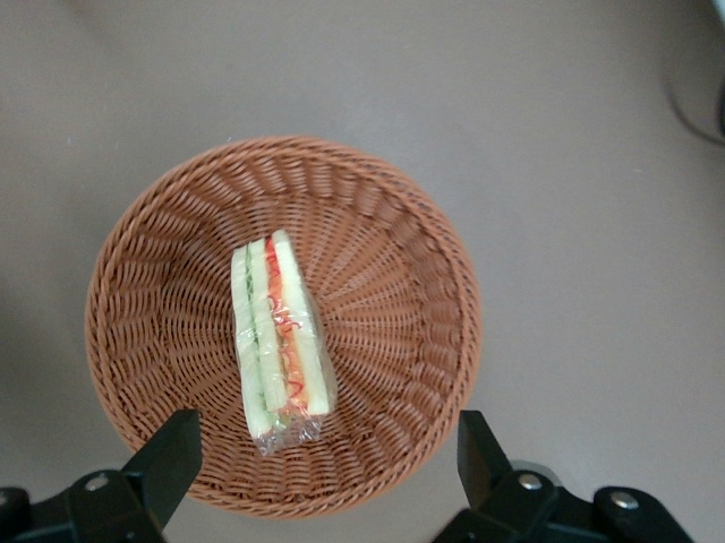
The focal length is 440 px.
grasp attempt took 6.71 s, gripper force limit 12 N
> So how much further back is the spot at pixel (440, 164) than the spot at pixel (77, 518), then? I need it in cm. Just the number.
28.3
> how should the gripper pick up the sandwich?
Gently, with low force so it doesn't squash.
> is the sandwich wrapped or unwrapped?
It's wrapped in clear plastic.
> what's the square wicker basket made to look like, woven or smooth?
It's round, not square, and woven.
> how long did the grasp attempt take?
The grasp attempt took 6.71 s.
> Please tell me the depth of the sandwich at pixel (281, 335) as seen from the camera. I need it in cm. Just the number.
28.6
